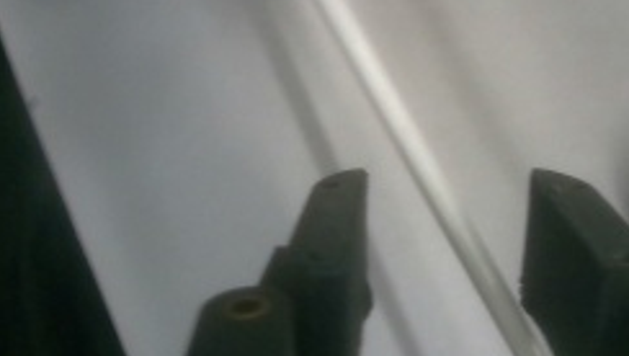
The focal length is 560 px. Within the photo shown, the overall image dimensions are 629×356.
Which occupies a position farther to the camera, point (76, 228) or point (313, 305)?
point (76, 228)

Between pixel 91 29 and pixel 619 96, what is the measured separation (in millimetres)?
171

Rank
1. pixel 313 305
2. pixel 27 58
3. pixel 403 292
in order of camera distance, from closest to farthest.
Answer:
pixel 313 305
pixel 403 292
pixel 27 58

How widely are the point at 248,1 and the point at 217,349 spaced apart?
14.4 cm

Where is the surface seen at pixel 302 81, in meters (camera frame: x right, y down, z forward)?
(-0.003, -0.031, 0.180)

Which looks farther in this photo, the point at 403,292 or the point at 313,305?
the point at 403,292

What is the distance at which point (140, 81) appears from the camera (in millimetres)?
187

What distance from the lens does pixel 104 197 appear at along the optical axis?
0.186 m

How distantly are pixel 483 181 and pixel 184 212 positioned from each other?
0.308ft

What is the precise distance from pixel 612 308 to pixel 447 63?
119mm

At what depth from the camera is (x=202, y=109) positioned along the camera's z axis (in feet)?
0.604

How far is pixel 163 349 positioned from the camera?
18.0 cm

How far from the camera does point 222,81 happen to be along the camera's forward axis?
18.4cm

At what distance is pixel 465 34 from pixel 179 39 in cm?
9.2

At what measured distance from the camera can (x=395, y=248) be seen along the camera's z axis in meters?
0.173

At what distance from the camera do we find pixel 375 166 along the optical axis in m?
0.175

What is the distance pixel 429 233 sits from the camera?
172 millimetres

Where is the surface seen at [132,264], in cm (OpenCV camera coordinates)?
(-5.5, 2.7, 18.3)

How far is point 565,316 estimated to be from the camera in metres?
0.081

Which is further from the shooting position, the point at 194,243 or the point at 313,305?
the point at 194,243

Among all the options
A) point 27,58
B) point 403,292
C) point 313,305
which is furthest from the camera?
point 27,58

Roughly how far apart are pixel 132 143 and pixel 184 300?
2.05 inches

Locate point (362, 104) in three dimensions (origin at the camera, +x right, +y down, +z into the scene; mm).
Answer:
(16, -23, 177)
